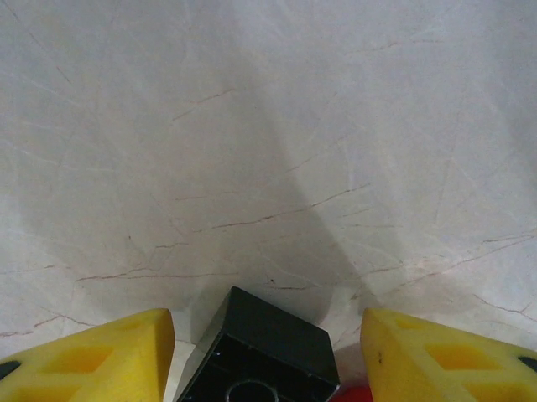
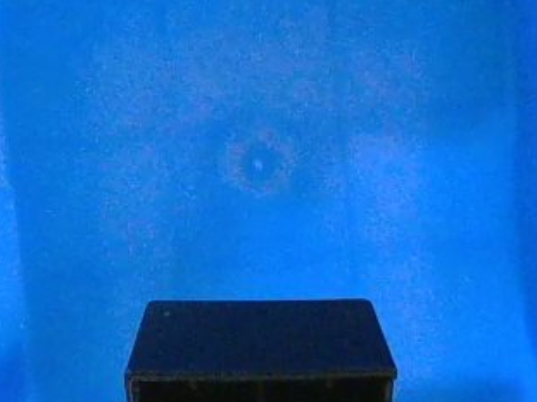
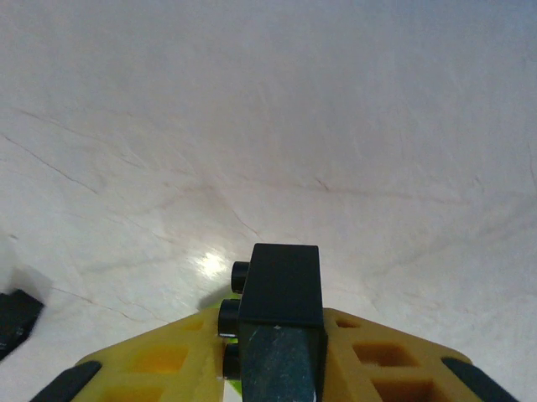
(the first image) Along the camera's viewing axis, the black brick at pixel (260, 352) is 8 centimetres out.
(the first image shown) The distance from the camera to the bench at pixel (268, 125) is 8 centimetres.
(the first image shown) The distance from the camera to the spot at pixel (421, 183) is 9 centimetres.
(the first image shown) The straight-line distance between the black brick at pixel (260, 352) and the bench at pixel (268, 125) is 5 centimetres.
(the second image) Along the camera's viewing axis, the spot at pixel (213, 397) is 8 centimetres out.
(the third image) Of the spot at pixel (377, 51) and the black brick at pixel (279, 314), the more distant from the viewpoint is the spot at pixel (377, 51).
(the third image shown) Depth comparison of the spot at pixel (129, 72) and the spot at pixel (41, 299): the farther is the spot at pixel (41, 299).
